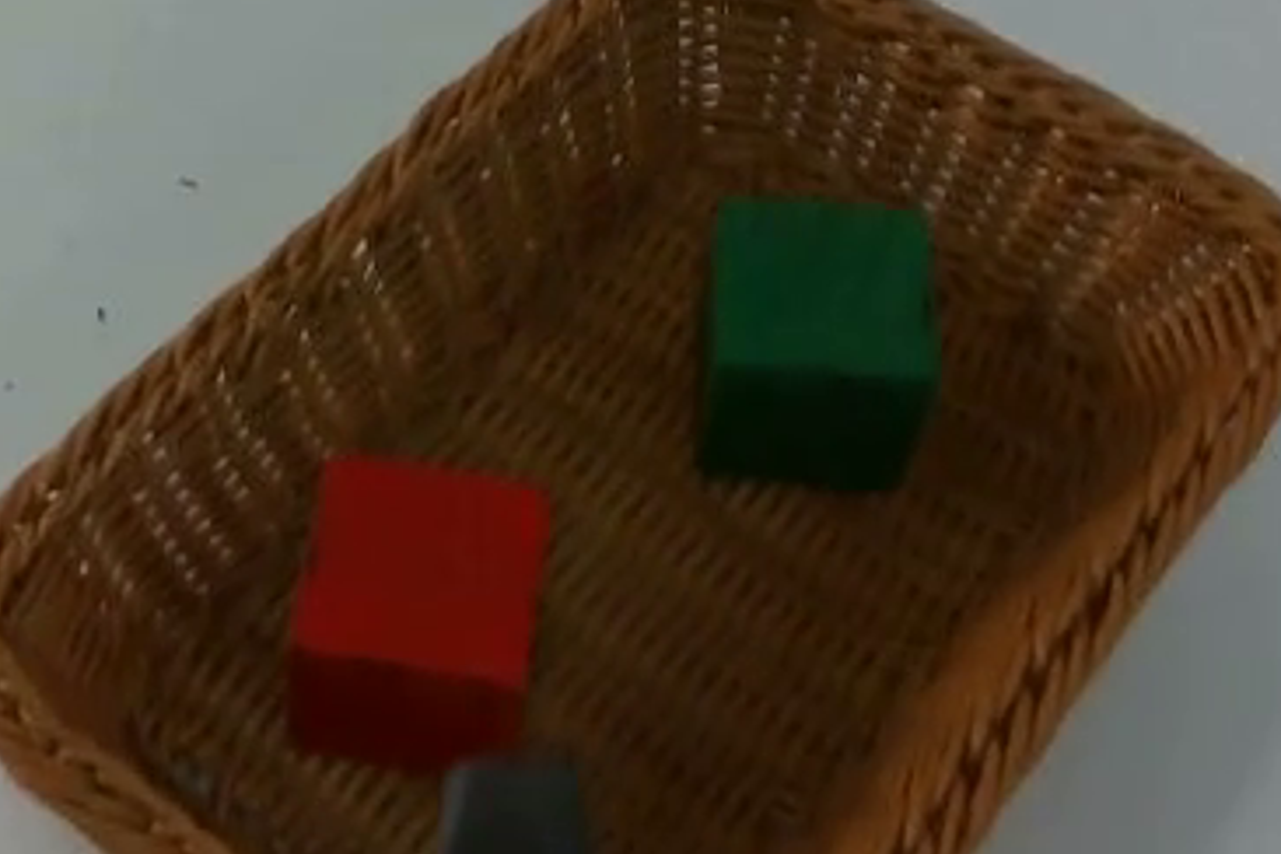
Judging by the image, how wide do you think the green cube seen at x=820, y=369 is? Approx. 5.0 cm
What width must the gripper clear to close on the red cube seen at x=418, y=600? Approx. 5.0 cm
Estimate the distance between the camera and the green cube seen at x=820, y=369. Approx. 47.5 cm
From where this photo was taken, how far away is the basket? Approx. 48.6 cm
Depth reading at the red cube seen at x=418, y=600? Approx. 44.1 cm
